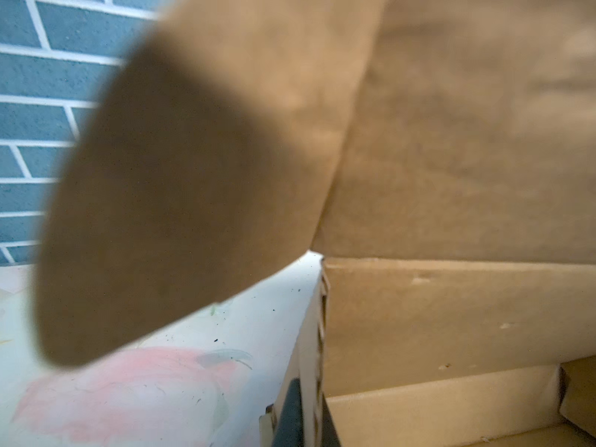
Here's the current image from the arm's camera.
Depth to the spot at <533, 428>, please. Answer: 21.6 centimeters
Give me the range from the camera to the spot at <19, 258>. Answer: 34.9 centimeters
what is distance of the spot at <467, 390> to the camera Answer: 21.1 centimeters
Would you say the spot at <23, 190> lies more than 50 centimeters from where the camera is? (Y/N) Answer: N
